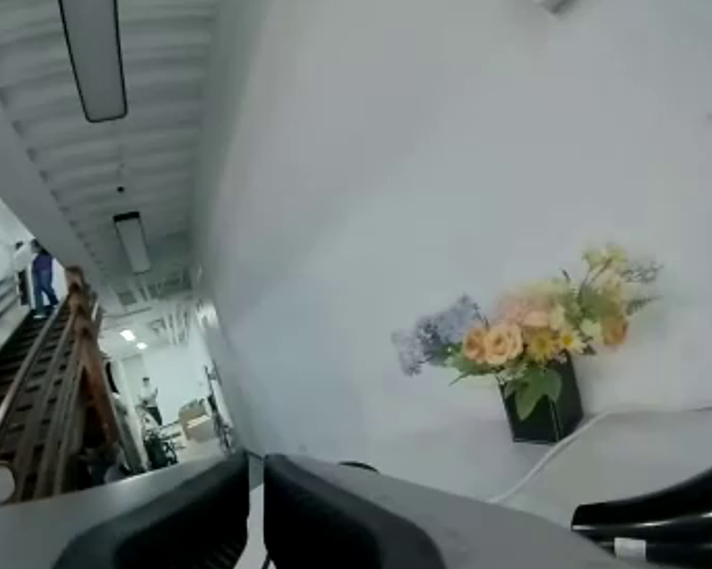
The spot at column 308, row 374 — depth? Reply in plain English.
It's roughly 1.435 m from the lens.
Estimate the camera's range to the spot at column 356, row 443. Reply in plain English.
About 1.182 m from the camera.
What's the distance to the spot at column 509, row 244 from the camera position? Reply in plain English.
Looks like 0.559 m.
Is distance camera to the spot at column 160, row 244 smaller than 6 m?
yes
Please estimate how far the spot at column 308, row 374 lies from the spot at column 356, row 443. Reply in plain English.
That's roughly 0.398 m.
